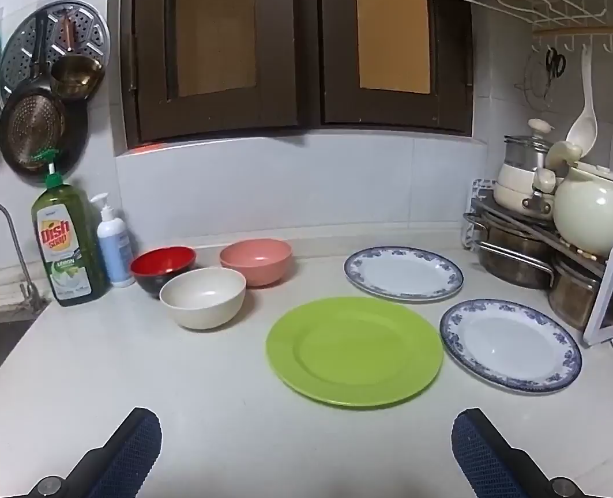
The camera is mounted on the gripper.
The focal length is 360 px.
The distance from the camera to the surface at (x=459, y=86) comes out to 70.2cm.
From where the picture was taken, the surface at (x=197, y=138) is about 64.3cm away.
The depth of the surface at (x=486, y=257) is 64.7cm.
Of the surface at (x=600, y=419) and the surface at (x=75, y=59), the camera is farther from the surface at (x=75, y=59).
